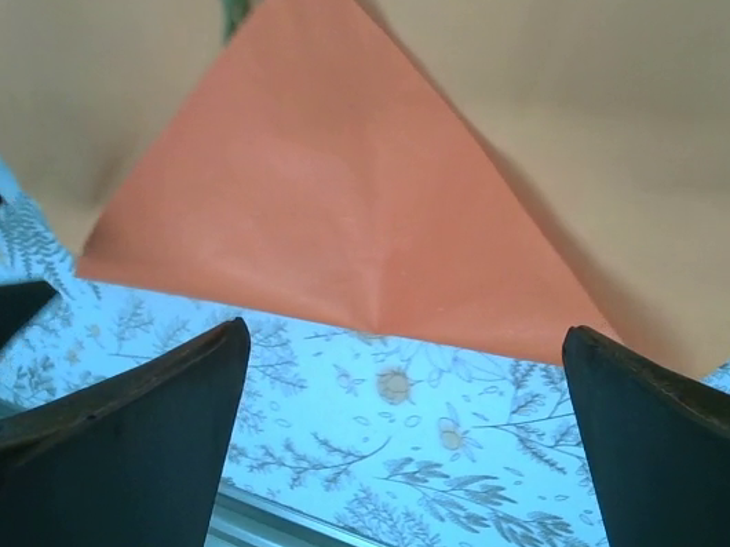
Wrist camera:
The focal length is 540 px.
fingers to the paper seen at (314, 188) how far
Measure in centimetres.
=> 13.5 centimeters.
